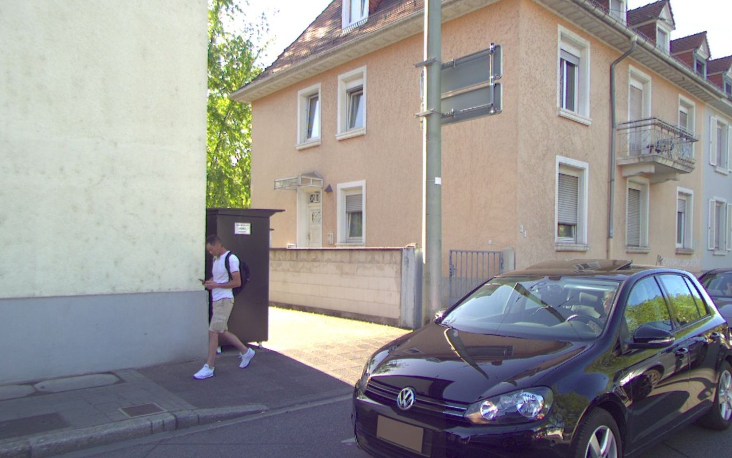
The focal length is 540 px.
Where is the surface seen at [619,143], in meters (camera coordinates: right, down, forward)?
(7.25, -2.34, 15.92)

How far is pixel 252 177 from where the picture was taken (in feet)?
68.4

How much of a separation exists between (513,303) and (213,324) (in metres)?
3.43

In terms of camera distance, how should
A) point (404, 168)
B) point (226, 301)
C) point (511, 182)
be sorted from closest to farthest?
point (226, 301) < point (511, 182) < point (404, 168)

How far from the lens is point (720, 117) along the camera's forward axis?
22089 mm

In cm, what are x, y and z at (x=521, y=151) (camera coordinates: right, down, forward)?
(351, -167, 1244)

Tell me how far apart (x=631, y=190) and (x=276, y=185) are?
10963mm

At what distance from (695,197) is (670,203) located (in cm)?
264

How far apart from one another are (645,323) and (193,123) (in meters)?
5.70

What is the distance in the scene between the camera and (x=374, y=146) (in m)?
15.8

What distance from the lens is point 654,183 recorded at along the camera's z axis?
693 inches

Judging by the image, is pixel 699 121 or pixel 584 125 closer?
pixel 584 125

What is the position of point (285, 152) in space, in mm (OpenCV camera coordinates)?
(-2912, -2608, 19217)

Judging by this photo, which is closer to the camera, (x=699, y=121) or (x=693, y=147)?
(x=693, y=147)

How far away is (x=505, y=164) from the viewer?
497 inches

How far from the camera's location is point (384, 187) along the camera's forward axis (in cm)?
1547

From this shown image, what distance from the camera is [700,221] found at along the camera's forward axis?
67.8 ft

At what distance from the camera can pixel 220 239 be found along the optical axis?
6.34 m

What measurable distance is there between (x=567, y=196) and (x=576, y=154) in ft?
3.49

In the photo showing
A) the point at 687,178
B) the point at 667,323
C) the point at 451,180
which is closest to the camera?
the point at 667,323

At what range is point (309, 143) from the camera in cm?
1806

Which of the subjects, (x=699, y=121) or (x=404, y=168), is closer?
(x=404, y=168)

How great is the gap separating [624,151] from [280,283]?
1070cm
